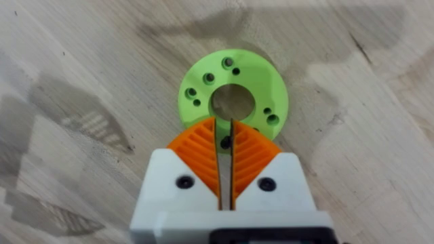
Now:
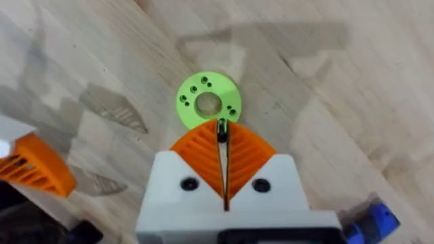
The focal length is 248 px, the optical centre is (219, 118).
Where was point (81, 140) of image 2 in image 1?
[35, 159]
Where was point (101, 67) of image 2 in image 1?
[59, 48]
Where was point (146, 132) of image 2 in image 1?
[130, 151]
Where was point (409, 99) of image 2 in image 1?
out of view
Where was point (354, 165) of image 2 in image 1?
out of view
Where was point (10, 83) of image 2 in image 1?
out of view
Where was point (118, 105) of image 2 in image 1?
[87, 109]
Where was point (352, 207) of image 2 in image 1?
out of view
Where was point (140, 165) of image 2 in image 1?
[121, 197]
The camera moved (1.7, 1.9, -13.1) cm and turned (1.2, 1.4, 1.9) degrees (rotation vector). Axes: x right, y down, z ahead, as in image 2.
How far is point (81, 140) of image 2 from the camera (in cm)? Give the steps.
Same point in image 1: (35, 159)
Lens distortion: small
Corrected for the turn = (35, 159) rotated by (-1.2, -1.4, -1.9) degrees = (26, 172)
Parallax in x = 26 - 81 = -55 px
Pixels from centre = 26 - 219 = -193 px
Depth = (focal length * move right - pixels from centre * move ahead) / parallax = (248 * 1.7 - (-193) * (-13.1)) / (-55) = (421.6 - 2528.3) / (-55) = -2106.7 / (-55) = 38.3 cm
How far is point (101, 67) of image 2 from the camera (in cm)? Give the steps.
Same point in image 1: (59, 48)
Lens distortion: small
Corrected for the turn = (59, 48) rotated by (-1.2, -1.4, -1.9) degrees = (49, 58)
Parallax in x = 49 - 101 = -52 px
Pixels from centre = 49 - 219 = -170 px
Depth = (focal length * move right - pixels from centre * move ahead) / parallax = (248 * 1.7 - (-170) * (-13.1)) / (-52) = (421.6 - 2227) / (-52) = -1805.4 / (-52) = 34.7 cm
